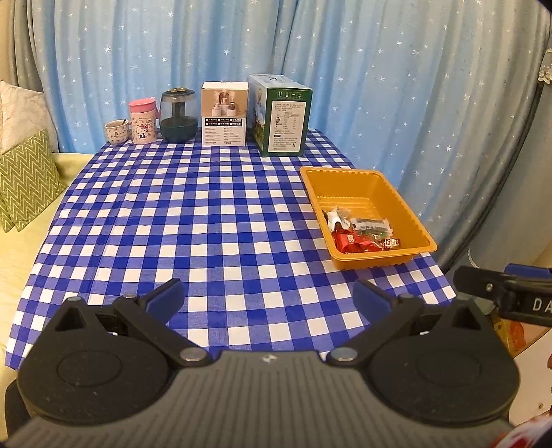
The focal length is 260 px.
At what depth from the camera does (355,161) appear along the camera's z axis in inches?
42.53

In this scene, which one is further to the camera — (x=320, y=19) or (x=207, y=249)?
(x=320, y=19)

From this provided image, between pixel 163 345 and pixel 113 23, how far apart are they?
1.25 meters

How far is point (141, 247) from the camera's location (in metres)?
0.42

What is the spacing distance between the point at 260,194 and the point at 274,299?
269 mm

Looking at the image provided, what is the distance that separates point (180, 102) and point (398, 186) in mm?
1059

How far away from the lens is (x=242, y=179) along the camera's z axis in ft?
2.01

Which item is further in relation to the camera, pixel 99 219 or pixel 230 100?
pixel 230 100

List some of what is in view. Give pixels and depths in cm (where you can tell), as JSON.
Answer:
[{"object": "white box", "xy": [225, 114], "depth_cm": 69.5}, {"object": "orange plastic tray", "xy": [348, 178], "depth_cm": 57.6}, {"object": "pink tumbler", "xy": [143, 121], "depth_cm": 69.9}, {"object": "green box", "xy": [281, 115], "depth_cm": 64.6}, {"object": "dark glass jar", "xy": [177, 115]}, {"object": "small cup", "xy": [116, 131], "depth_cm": 69.8}]

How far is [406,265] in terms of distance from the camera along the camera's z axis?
0.44m

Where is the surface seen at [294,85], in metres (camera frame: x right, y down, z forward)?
(0.072, -0.371, 0.649)

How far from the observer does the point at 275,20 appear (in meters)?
0.71

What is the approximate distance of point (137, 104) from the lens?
67.3 centimetres

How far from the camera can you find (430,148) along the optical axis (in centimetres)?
95.1

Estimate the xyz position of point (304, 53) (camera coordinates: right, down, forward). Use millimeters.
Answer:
(127, -592, 781)

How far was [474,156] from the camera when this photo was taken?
34.65 inches

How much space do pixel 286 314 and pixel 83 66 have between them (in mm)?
1381

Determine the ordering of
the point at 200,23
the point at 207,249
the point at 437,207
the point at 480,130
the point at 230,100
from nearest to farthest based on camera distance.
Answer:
1. the point at 207,249
2. the point at 230,100
3. the point at 200,23
4. the point at 480,130
5. the point at 437,207
